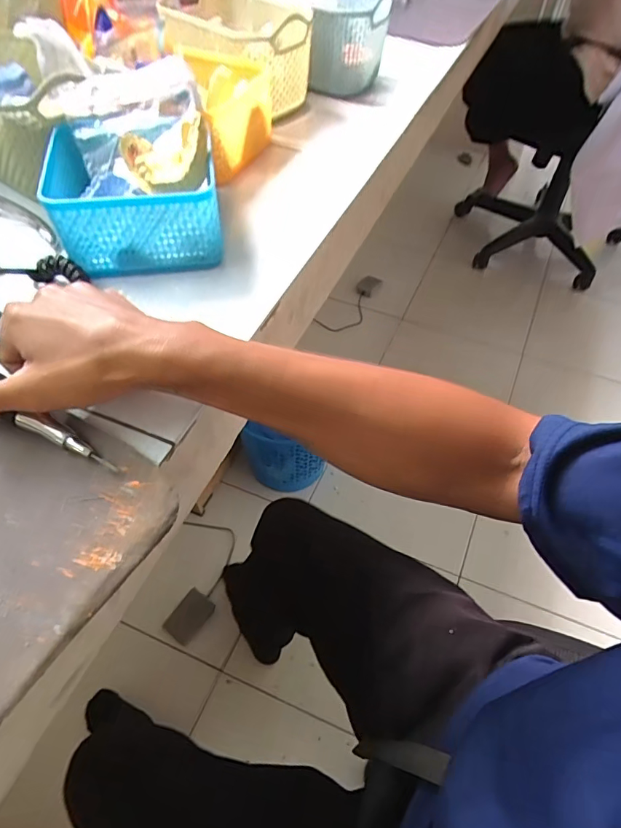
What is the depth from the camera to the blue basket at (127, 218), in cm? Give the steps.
Edges: (36, 196), (218, 196)
Physical span across the view ≈ 15.6 cm
Span in pixels = 218 - 36 = 182 px
Focal length ≈ 470 px
Depth = focal length * physical span / span in pixels = 470 * 15.6 / 182 = 40.3 cm
